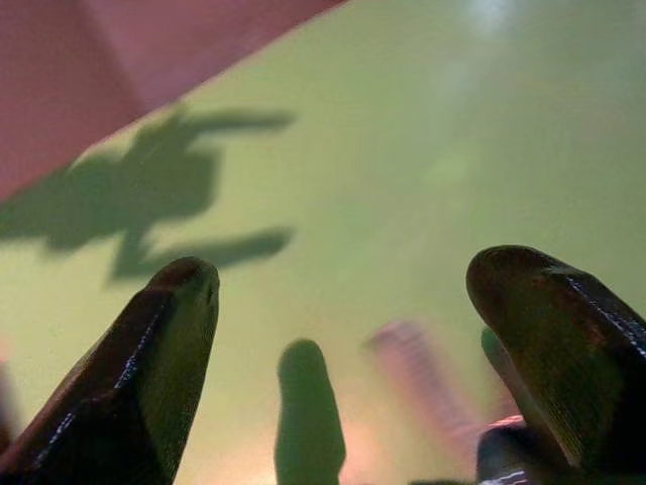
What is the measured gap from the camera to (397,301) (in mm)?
138

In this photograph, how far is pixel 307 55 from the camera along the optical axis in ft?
0.76

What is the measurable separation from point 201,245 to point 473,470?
0.392 feet

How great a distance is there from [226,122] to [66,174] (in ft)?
0.26

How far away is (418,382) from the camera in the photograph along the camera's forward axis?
0.400 feet

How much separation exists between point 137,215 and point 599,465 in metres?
0.17

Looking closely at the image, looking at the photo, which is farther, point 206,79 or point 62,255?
point 206,79

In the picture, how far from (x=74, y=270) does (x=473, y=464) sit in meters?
0.16

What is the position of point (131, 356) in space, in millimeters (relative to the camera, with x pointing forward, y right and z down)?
(62, -29, 18)

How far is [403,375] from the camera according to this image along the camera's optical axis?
12.4 cm

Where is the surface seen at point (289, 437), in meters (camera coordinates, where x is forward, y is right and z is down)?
(0.119, -0.009, 0.058)

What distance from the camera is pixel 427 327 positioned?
13.1 centimetres

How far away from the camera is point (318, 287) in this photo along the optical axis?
145 millimetres

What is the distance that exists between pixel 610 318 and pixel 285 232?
0.377 feet

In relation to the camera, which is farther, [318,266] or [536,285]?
[318,266]

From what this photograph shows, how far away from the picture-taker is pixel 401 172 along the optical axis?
17.3 centimetres

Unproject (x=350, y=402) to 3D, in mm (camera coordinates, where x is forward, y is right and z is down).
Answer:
(122, 9, 49)

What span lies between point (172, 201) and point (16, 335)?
7.5 centimetres

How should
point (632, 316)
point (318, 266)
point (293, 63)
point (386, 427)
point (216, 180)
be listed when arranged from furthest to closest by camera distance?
1. point (293, 63)
2. point (216, 180)
3. point (318, 266)
4. point (386, 427)
5. point (632, 316)

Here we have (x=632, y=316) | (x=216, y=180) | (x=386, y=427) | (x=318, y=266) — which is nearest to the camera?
(x=632, y=316)

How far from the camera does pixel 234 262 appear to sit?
0.16m

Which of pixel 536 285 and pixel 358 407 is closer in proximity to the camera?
pixel 536 285

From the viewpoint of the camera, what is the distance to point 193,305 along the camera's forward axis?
0.08 metres
